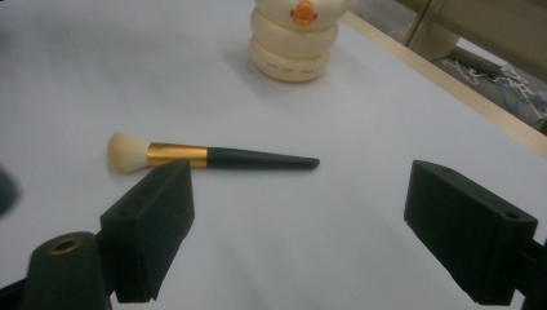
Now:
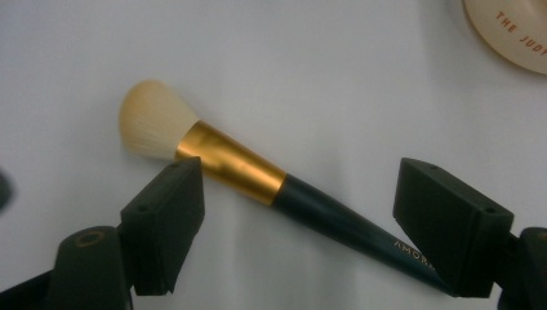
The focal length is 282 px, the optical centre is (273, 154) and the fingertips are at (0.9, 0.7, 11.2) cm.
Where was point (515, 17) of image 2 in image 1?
[275, 63]
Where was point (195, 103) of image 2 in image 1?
[144, 137]
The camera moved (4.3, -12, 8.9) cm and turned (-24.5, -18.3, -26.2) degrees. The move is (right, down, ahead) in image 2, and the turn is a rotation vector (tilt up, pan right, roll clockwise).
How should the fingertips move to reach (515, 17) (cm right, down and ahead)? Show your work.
Same point in image 1: (275, 63)
Lens distortion: small
With the camera's turn undone = (275, 63) rotated by (24.5, 18.3, 26.2) degrees = (474, -76)
Disparity in y = -76 - 17 = -93 px
Pixels from centre = -76 - 154 = -230 px
Depth = (focal length * move down - pixels from centre * move ahead) / disparity = (282 * (-12) - (-230) * 8.9) / (-93) = (-3384 - (-2047)) / (-93) = -1337 / (-93) = 14.4 cm
Right of the camera = (x - centre x) * depth / focal length = (515 - 273) * 14.4 / 282 = 12.4 cm
Down from the camera = (y - centre y) * depth / focal length = (17 - 154) * 14.4 / 282 = -7.0 cm
From the fingertips = (right, down, depth) - fingertips = (12.4, -7.0, 14.4) - (0.9, 0.7, 11.2) = (11.5, -7.7, 3.2) cm
Between the fingers? no
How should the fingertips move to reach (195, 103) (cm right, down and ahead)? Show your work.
Same point in image 1: (144, 137)
Lens distortion: small
With the camera's turn undone = (144, 137) rotated by (24.5, 18.3, 26.2) degrees = (279, -27)
Disparity in y = -27 - 103 = -130 px
Pixels from centre = -27 - 154 = -181 px
Depth = (focal length * move down - pixels from centre * move ahead) / disparity = (282 * (-12) - (-181) * 8.9) / (-130) = (-3384 - (-1610.9)) / (-130) = -1773.1 / (-130) = 13.6 cm
Right of the camera = (x - centre x) * depth / focal length = (195 - 273) * 13.6 / 282 = -3.8 cm
Down from the camera = (y - centre y) * depth / focal length = (103 - 154) * 13.6 / 282 = -2.5 cm
From the fingertips = (right, down, depth) - fingertips = (-3.8, -2.5, 13.6) - (0.9, 0.7, 11.2) = (-4.7, -3.2, 2.4) cm
Between the fingers? no
